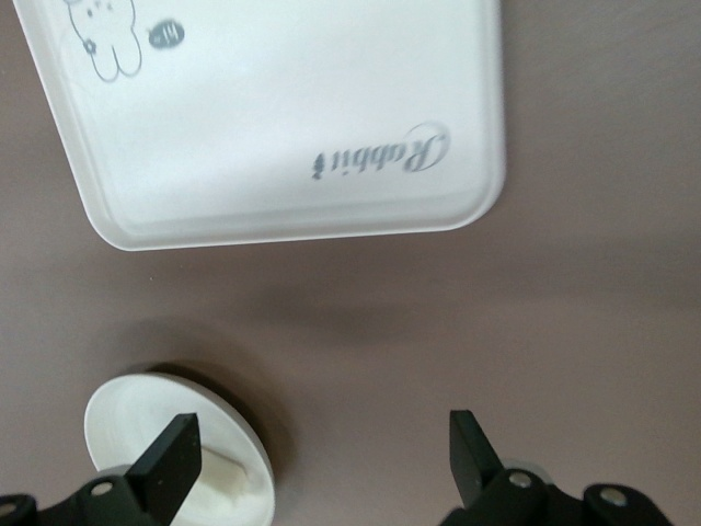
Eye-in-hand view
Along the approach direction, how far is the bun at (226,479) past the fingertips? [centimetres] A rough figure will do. Estimated 20 centimetres.
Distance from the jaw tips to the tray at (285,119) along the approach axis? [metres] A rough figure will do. I'd say 0.12 metres.
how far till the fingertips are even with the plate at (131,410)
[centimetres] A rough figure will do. 22 centimetres forward.
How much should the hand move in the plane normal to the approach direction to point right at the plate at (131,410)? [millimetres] It's 192 millimetres to the left and 101 millimetres down.
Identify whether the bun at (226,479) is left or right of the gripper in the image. The answer is left.
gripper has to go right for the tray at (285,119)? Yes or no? no
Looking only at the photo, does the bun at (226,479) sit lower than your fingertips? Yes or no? Yes.
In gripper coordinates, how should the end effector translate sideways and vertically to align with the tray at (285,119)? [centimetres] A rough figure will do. To center the tray at (285,119) on the tool axis, the gripper moves 3 centimetres to the left and 14 centimetres up.
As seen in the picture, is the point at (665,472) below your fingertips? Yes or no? Yes.
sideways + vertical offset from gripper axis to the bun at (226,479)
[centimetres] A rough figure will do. The sideways and vertical offset from the gripper's axis to the bun at (226,479) is 10 centimetres to the left and 16 centimetres down.
